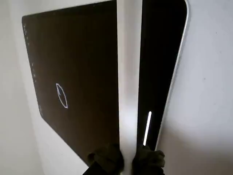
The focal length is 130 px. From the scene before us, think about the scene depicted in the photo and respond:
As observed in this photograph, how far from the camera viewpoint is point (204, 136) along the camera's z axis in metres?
0.065

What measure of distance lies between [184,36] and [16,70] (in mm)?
426

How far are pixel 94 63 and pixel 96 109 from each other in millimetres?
46

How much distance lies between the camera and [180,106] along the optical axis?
6.9 cm

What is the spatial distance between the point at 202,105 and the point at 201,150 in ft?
0.087

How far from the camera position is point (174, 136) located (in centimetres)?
7.7

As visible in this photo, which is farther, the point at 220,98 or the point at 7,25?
the point at 7,25

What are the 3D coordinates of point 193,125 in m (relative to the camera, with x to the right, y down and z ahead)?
(0.046, 0.015, 0.067)

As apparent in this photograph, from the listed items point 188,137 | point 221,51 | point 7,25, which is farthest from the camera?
point 7,25

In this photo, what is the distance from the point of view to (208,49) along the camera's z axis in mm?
54

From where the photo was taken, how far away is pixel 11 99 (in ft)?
1.235

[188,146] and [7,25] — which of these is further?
[7,25]

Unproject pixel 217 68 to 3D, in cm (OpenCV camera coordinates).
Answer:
(4.7, -1.2, 5.4)

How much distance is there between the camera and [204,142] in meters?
0.066

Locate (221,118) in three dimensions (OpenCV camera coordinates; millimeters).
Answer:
(53, 10, 57)

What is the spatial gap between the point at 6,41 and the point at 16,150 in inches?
13.40

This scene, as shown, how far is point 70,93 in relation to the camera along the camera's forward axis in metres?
0.161

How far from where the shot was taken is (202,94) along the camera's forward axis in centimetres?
6.0

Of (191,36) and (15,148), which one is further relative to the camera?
(15,148)

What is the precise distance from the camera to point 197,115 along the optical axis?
6.5 cm

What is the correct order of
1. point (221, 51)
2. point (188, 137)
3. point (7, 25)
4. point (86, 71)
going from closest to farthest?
point (221, 51) → point (188, 137) → point (86, 71) → point (7, 25)

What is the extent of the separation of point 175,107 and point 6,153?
1.722ft
